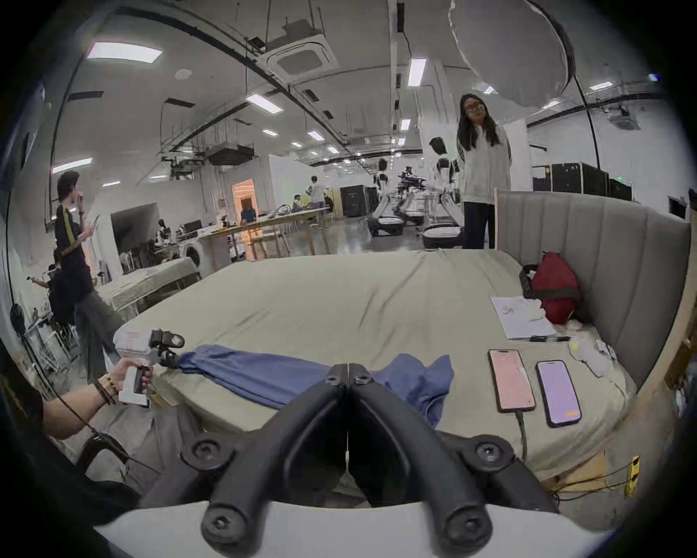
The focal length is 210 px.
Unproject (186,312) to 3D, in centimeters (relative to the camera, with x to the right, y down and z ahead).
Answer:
(-75.5, 15.5, 75.4)

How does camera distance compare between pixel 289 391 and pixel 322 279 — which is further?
pixel 322 279

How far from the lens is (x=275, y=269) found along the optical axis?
1.21 meters

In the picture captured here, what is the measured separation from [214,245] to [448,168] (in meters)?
3.31

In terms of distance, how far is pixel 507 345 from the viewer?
1.205ft

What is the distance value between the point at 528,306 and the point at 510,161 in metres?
1.30

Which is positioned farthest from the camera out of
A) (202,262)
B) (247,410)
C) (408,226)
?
(408,226)

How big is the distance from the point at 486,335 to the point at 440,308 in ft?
0.55

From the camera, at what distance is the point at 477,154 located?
110.3cm

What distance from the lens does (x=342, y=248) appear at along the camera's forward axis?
361.4cm

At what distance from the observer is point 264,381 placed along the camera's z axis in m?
0.36

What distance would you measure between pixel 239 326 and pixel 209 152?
7.34 m

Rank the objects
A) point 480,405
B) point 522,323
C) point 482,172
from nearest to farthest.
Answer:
point 480,405 < point 522,323 < point 482,172

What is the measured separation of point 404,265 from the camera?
3.201 ft

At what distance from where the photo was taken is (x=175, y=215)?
17.070ft

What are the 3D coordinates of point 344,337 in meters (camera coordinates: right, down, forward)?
(-0.011, 0.149, 0.512)

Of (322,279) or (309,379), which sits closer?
(309,379)

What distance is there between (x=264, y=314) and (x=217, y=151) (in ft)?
23.09

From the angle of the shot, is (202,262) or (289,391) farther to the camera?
(202,262)

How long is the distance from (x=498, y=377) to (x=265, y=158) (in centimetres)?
792.1

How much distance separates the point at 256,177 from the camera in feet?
20.97

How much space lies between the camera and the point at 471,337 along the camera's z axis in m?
0.43

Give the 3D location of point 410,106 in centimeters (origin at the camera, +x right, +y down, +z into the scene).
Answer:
(206.6, -574.1, 506.9)
